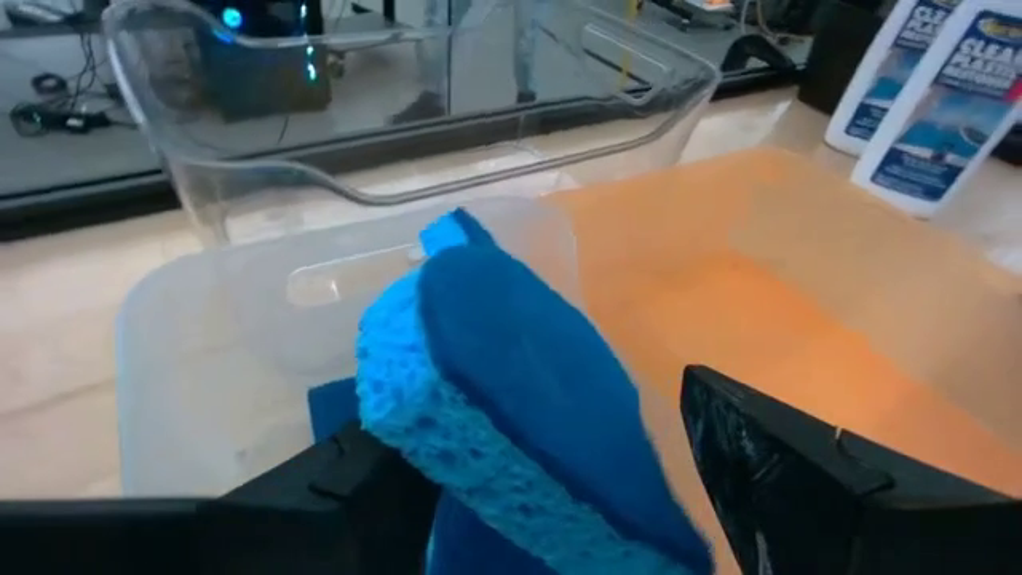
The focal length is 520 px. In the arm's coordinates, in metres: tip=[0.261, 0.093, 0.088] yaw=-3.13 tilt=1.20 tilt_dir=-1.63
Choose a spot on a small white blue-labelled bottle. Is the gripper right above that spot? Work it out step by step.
Small white blue-labelled bottle: at (955, 111)
Where the gripper would land: (494, 567)
Gap right in the image ≈ 0.295 m
Gap up in the image ≈ 0.274 m
Image right, in the arm's axes = (cos(yaw), sin(yaw)) = (cos(-3.13), sin(-3.13)) = (-1.000, -0.012)
Image up, in the arm's axes = (-sin(yaw), cos(yaw)) = (0.012, -1.000)
Move = gap right · image right + gap up · image up = 0.295 · (-1.000, -0.012) + 0.274 · (0.012, -1.000) = (-0.292, -0.278) m
Goal = tip + move = (0.261, 0.093) + (-0.292, -0.278) = (-0.031, -0.185) m
Distance to move = √((-0.292)² + (-0.278)²) = 0.403 m
Lined up (within 0.02 m)? 0.403 ≥ 0.02, so no
